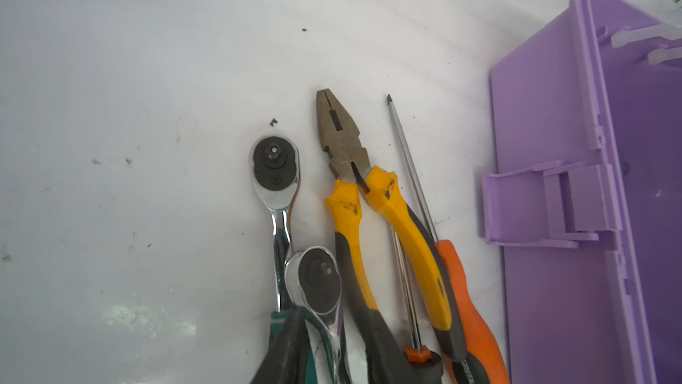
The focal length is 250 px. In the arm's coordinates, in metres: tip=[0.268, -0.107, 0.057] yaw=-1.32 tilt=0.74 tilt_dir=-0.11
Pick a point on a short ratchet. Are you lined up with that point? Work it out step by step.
Short ratchet: pixel (312, 278)
Spot straight below the gripper: (315, 310)
Error right in the image ≈ -0.002 m
Error up in the image ≈ 0.013 m
Image right, in the arm's axes = (cos(yaw), sin(yaw)) = (cos(-1.32), sin(-1.32)) = (0.248, -0.969)
Image up, in the arm's axes = (-sin(yaw), cos(yaw)) = (0.969, 0.248)
Move = error right × image right + error up × image up = -0.002 × (0.248, -0.969) + 0.013 × (0.969, 0.248) = (0.012, 0.005) m
Goal = tip + move = (0.268, -0.107) + (0.012, 0.005) = (0.280, -0.102) m
Length of the move = √(0.012² + 0.005²) = 0.013 m
Lined up (within 0.02 m)? 0.013 < 0.02, so yes
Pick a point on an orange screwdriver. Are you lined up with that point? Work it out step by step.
Orange screwdriver: pixel (478, 375)
Spot straight below the gripper: (315, 310)
Error right in the image ≈ 0.090 m
Error up in the image ≈ -0.037 m
Image right, in the arm's axes = (cos(yaw), sin(yaw)) = (cos(-1.32), sin(-1.32)) = (0.248, -0.969)
Image up, in the arm's axes = (-sin(yaw), cos(yaw)) = (0.969, 0.248)
Move = error right × image right + error up × image up = 0.090 × (0.248, -0.969) + (-0.037) × (0.969, 0.248) = (-0.014, -0.096) m
Goal = tip + move = (0.268, -0.107) + (-0.014, -0.096) = (0.254, -0.203) m
Length of the move = √((-0.014)² + (-0.096)²) = 0.097 m
Lined up (within 0.02 m)? 0.097 ≥ 0.02, so no
